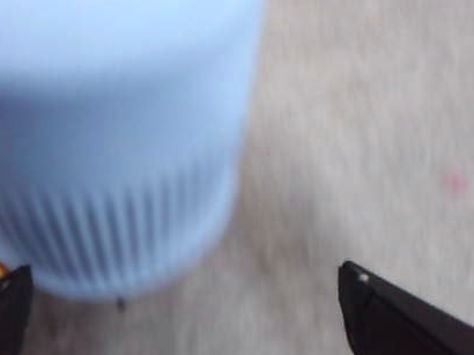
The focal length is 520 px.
(1) sideways offset the blue cup vs gripper
(Unit: centimeters) Tell me briefly.
Solution: Probably 1.6 cm to the left.
